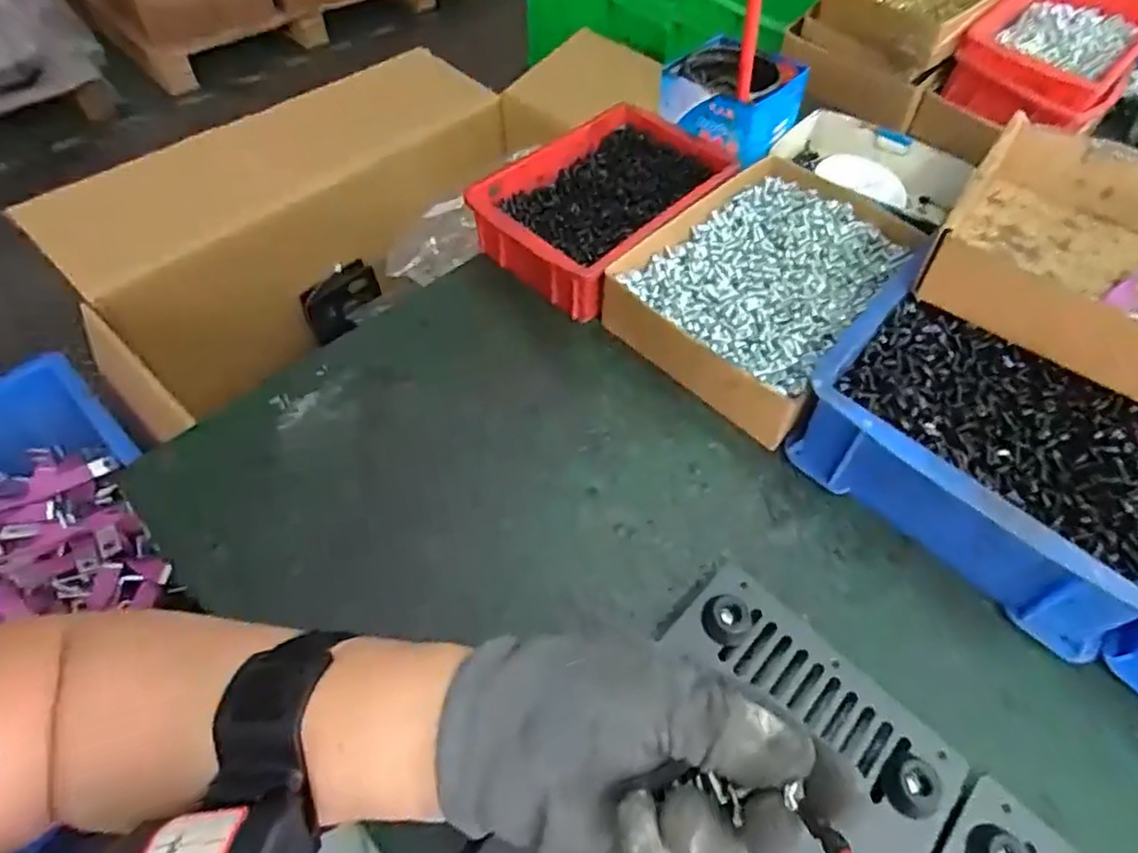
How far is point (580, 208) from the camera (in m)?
0.53
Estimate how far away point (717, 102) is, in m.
0.56
